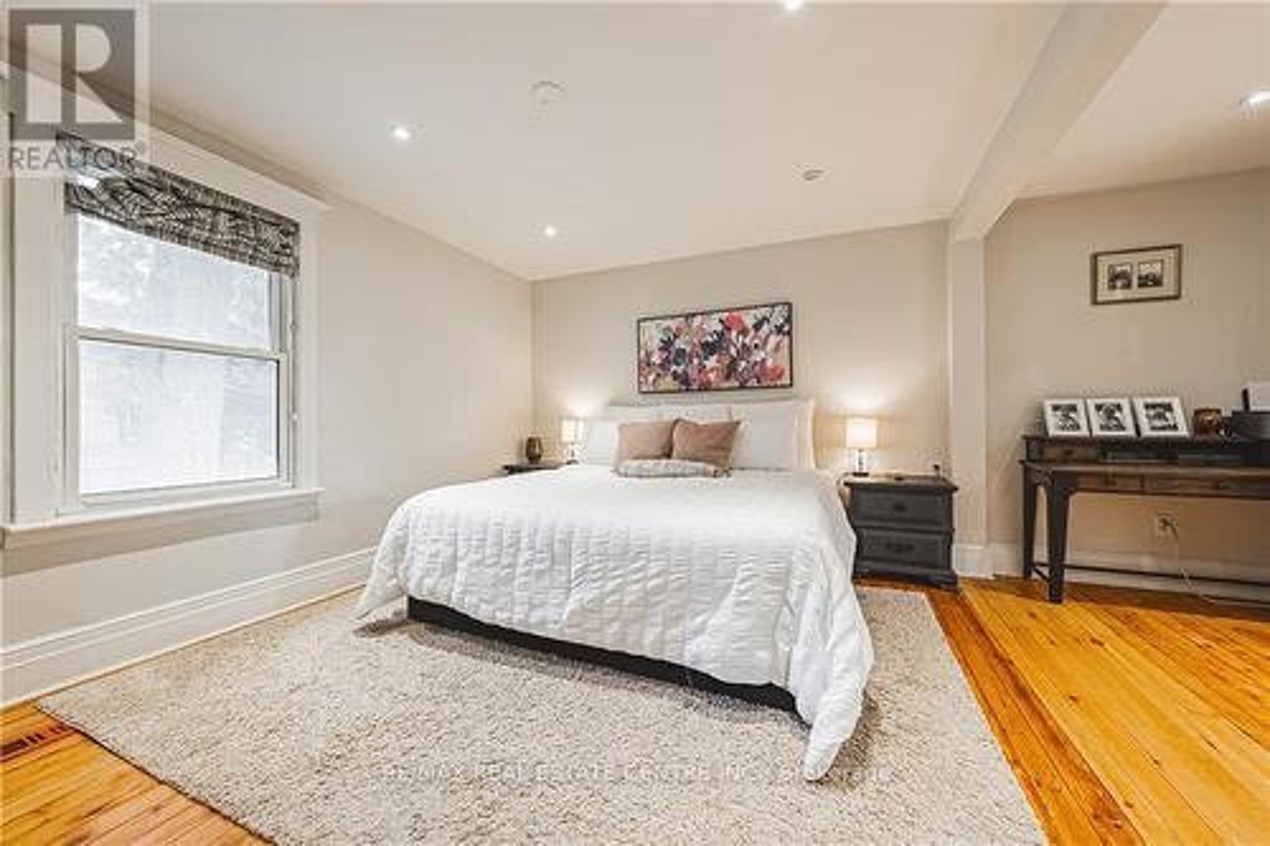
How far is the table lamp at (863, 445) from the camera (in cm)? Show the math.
Edge pixels: (861, 415), (861, 475)
Real size ≈ 39.3 cm
Size in the image = 475 - 415 = 60 px
Focal length ≈ 500 px
Depth = focal length · real size / size in the image = 500 · 39.3 / 60 = 327.5 cm
